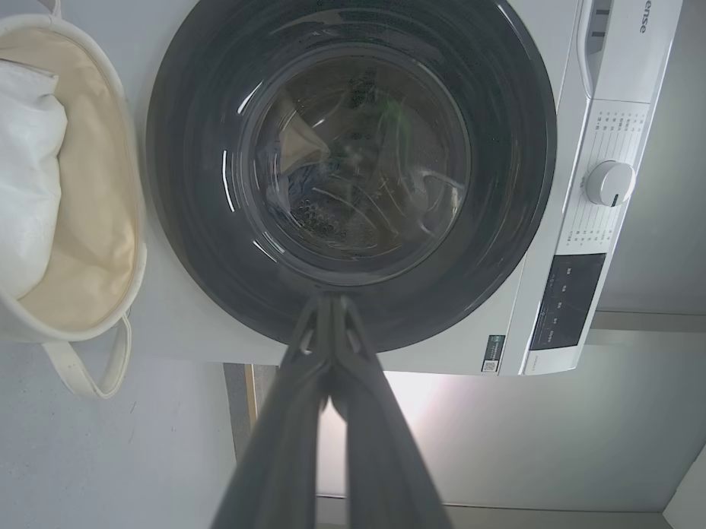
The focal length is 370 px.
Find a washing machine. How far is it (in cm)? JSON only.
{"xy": [392, 145], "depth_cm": 52.4}
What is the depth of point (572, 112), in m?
0.419
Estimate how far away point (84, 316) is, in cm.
41.6
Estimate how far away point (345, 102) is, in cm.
53.8
